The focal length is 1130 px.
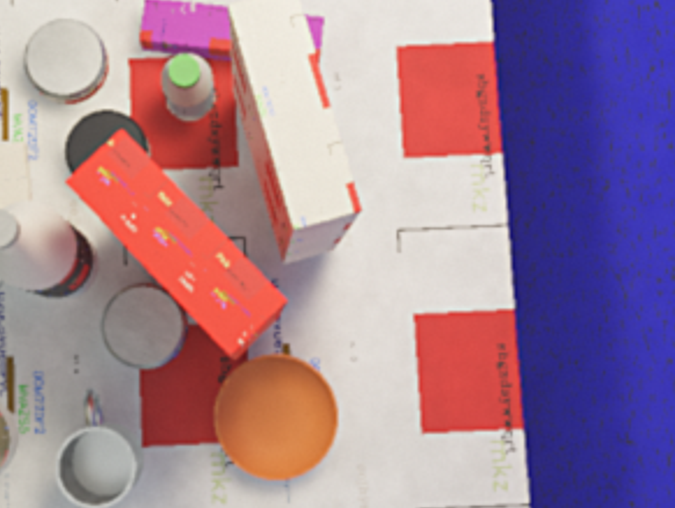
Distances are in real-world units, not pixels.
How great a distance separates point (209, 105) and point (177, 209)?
307 mm

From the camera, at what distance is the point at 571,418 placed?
4.387 ft

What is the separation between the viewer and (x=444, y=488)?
115.2 centimetres

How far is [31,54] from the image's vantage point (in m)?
1.129

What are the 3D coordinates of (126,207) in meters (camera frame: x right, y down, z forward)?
(-0.164, -0.036, 0.866)

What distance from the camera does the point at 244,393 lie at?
1.140 meters

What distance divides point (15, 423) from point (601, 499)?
0.622 metres

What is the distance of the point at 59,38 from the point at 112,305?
0.916ft

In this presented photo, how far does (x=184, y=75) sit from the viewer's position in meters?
1.065

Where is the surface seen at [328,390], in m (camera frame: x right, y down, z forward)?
(-0.010, 0.135, 1.129)

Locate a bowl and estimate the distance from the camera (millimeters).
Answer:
[277,416], 1143 millimeters

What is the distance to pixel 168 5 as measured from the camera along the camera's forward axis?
1140mm

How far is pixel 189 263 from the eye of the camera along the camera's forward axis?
86.6 cm

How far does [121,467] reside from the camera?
3.693 ft
